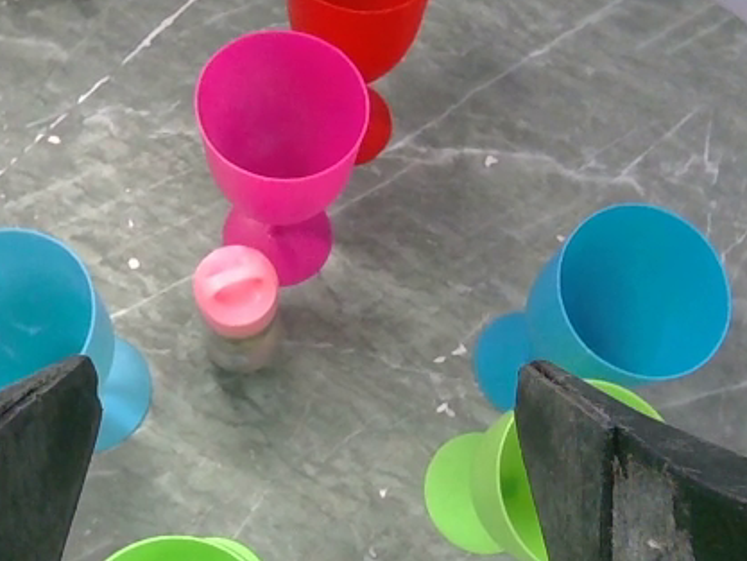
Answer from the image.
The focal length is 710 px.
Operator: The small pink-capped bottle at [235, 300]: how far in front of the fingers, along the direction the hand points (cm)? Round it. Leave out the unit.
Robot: 13
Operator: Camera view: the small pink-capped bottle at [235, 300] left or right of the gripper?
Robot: left
